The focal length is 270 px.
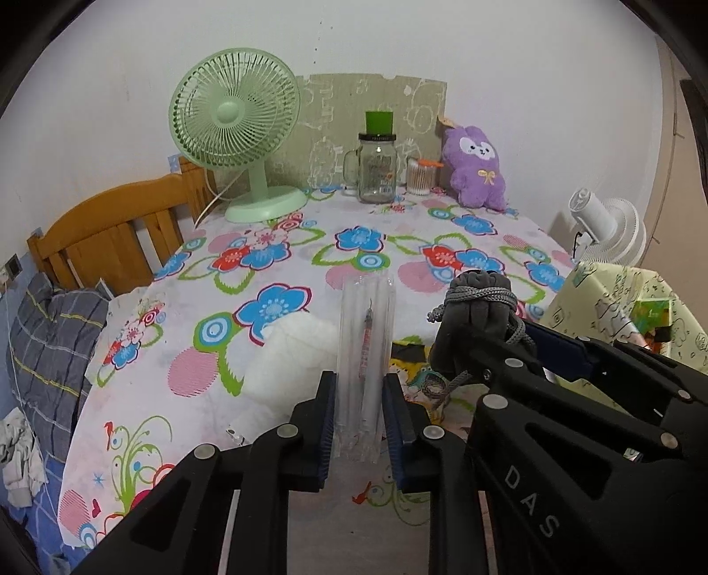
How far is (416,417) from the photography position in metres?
0.09

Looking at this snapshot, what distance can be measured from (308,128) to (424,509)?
2.230 ft

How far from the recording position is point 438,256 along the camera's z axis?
358 mm

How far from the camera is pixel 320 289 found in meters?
0.30

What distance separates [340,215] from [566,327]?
400 millimetres

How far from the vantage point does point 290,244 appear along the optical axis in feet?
1.28

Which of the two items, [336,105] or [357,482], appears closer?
[357,482]

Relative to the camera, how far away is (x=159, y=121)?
1.362 ft

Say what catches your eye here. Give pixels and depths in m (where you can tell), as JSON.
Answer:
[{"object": "table", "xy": [309, 248], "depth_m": 0.377}, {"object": "clear packet", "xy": [365, 354]}]

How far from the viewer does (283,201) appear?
48.5cm

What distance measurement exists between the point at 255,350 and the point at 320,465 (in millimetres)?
188

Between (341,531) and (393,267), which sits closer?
(341,531)

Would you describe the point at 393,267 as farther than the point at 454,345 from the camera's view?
Yes

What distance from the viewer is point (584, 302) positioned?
0.16 m

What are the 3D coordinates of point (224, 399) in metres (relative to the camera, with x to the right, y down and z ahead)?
(-0.109, 0.075, 0.198)

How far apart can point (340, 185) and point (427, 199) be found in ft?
0.70

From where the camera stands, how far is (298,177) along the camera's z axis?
1.942 ft

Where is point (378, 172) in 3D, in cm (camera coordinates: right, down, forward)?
(4.1, -26.0, 47.0)
